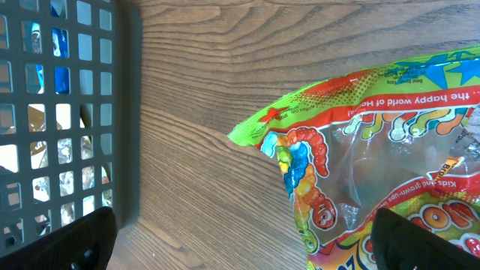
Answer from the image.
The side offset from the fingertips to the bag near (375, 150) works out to 7 centimetres to the right.
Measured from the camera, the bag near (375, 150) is 13 centimetres away.
